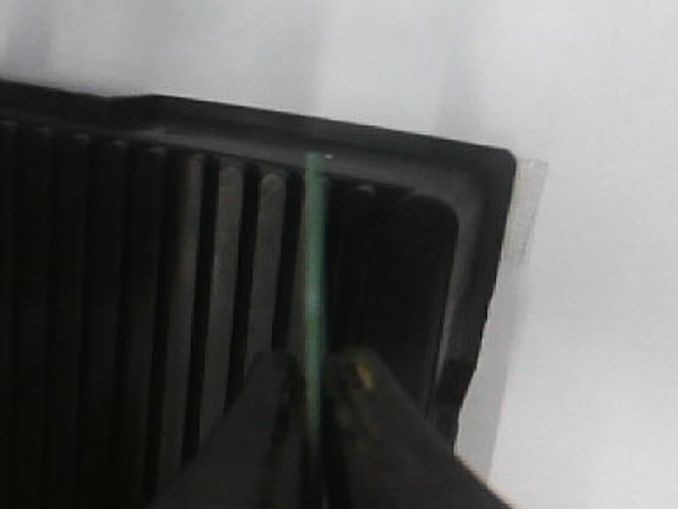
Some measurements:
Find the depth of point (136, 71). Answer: Roughly 22.1 cm.
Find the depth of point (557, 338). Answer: Roughly 20.3 cm.
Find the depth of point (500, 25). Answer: Roughly 19.5 cm.
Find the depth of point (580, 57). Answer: Roughly 19.1 cm.
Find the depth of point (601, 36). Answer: Roughly 19.0 cm.
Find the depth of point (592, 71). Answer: Roughly 19.1 cm.
